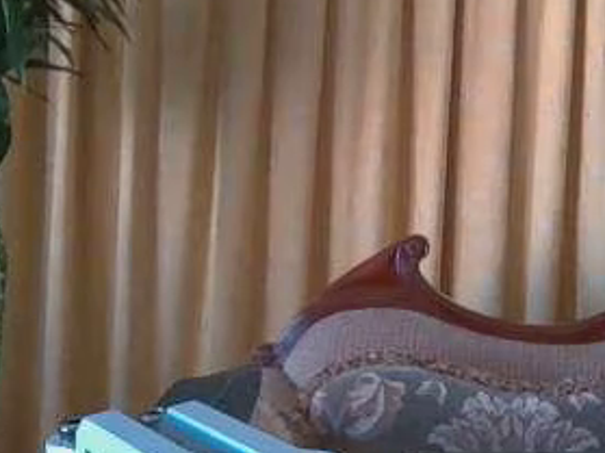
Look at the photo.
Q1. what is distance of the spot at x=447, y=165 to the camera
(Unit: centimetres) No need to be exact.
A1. 238 cm

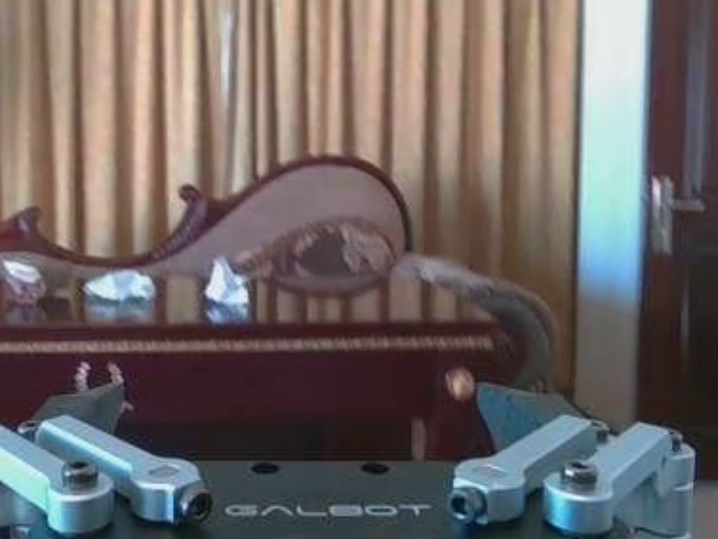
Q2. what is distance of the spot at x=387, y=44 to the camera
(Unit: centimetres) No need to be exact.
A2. 327 cm

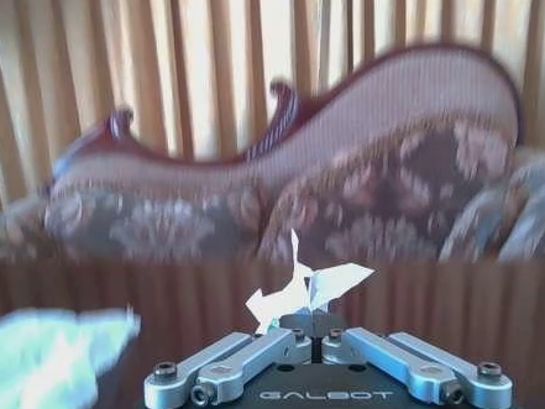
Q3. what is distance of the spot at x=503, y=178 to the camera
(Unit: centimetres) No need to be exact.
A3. 133 cm

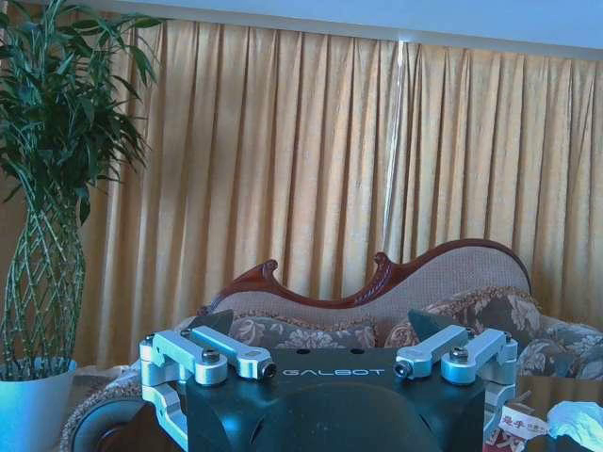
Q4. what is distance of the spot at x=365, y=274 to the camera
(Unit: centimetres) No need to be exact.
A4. 240 cm

